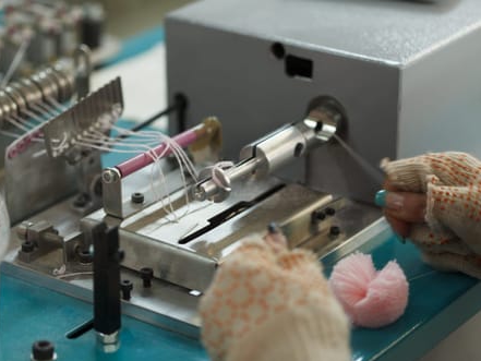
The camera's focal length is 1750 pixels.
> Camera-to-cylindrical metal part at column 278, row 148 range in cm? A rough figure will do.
122 cm.
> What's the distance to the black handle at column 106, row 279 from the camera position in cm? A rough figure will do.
110 cm.
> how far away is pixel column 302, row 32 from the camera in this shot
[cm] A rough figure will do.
130 cm.
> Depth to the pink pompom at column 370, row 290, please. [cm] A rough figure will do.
113 cm.
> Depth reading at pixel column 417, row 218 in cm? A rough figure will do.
118 cm.
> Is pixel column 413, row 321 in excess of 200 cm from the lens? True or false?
False.
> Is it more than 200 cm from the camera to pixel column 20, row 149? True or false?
False.
